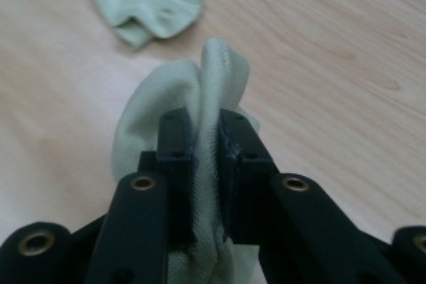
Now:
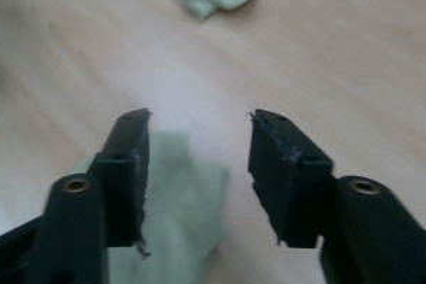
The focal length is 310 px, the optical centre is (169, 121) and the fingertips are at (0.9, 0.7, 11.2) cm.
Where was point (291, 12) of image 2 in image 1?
[232, 38]
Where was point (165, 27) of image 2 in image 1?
[96, 59]
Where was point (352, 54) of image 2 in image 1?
[294, 84]
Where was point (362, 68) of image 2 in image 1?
[303, 99]
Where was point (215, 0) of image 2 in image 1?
[149, 30]
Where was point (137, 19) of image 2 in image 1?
[64, 52]
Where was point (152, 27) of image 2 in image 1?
[81, 62]
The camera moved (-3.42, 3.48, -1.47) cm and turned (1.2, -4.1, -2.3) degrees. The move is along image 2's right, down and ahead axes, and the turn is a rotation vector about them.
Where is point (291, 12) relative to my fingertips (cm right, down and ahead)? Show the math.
Same point in image 1: (232, 38)
Lens distortion: small
With the camera's turn undone = (232, 38) rotated by (-1.2, 4.1, 2.3) degrees = (258, 47)
Disparity in y = 47 - 12 = 35 px
Pixels from centre = 47 - 121 = -74 px
Depth = (focal length * move down - pixels from centre * move ahead) / disparity = (310 * 3.48 - (-74) * (-1.47)) / 35 = (1078.8 - 108.78) / 35 = 970.02 / 35 = 27.7 cm
Right of the camera ≈ 11.0 cm
Down from the camera ≈ -9.9 cm
Offset = (right, down, depth) - fingertips = (11.0, -9.9, 27.7) - (0.9, 0.7, 11.2) = (10.1, -10.6, 16.5) cm
Is that point where the fingertips would close? no
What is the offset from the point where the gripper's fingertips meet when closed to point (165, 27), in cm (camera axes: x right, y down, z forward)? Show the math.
Same point in image 1: (96, 59)
Lens distortion: small
With the camera's turn undone = (96, 59) rotated by (-1.2, 4.1, 2.3) degrees = (122, 64)
Disparity in x = 122 - 165 = -43 px
Pixels from centre = 122 - 169 = -47 px
Depth = (focal length * move right - pixels from centre * move ahead) / disparity = (310 * (-3.42) - (-47) * (-1.47)) / (-43) = (-1060.2 - 69.09) / (-43) = -1129.29 / (-43) = 26.3 cm
Right of the camera = (x - centre x) * depth / focal length = (165 - 169) * 26.3 / 310 = -0.3 cm
Down from the camera = (y - centre y) * depth / focal length = (27 - 121) * 26.3 / 310 = -8.0 cm
Offset = (right, down, depth) - fingertips = (-0.3, -8.0, 26.3) - (0.9, 0.7, 11.2) = (-1.2, -8.7, 15.1) cm
Is that point where the fingertips would close? no
